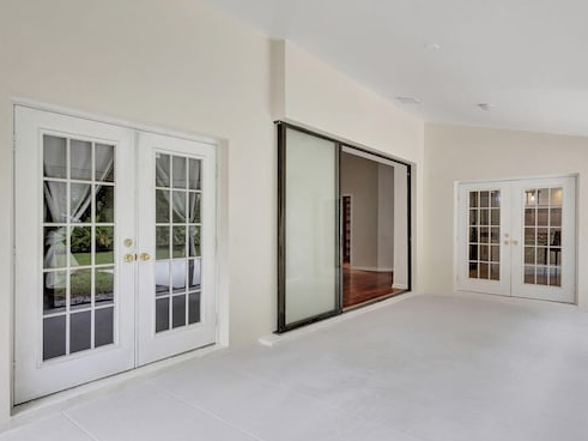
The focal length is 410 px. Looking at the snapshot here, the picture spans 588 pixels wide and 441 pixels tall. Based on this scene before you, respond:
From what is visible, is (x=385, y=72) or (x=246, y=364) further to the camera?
(x=385, y=72)

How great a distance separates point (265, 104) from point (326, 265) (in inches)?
82.8

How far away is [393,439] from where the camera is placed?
7.71 feet

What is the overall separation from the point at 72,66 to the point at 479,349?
4.15 metres

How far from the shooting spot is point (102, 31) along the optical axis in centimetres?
304

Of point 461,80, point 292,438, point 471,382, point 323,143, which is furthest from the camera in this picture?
point 323,143

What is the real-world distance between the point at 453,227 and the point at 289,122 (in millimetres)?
3794

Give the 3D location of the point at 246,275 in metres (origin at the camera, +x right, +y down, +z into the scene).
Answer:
(-0.47, 0.54, 4.17)

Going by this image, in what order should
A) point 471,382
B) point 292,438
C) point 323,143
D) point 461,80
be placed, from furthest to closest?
point 323,143
point 461,80
point 471,382
point 292,438

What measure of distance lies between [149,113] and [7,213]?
4.04 feet

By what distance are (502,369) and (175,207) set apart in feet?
10.3

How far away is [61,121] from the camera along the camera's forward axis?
3.01 meters

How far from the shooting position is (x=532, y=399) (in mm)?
2802

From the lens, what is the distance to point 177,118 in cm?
355

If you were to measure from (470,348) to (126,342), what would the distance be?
3.12 m

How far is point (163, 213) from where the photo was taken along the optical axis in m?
3.67

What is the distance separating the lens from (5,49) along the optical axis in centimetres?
260

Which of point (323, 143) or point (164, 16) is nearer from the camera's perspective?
point (164, 16)

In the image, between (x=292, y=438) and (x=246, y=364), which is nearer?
(x=292, y=438)

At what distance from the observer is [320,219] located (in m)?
5.10

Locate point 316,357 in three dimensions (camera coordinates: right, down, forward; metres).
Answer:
(0.21, 1.24, 3.76)

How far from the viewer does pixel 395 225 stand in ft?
25.0

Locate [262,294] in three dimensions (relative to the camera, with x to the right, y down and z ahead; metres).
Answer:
(-0.32, 0.76, 4.34)
